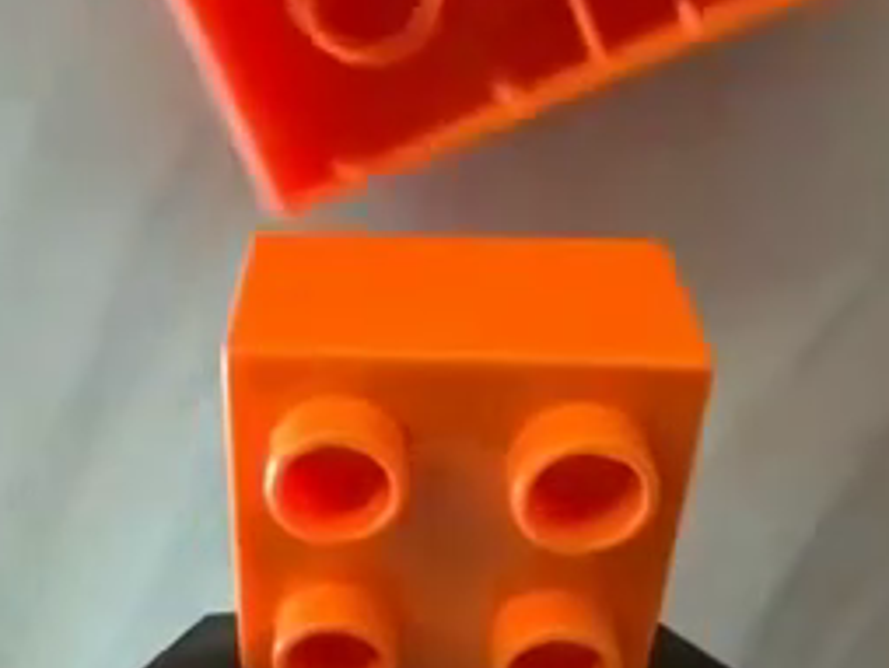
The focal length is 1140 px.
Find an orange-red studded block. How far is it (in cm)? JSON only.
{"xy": [463, 375], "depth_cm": 7.2}
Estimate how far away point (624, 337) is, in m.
0.074
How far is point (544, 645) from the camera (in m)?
0.084
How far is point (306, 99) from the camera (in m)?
0.104
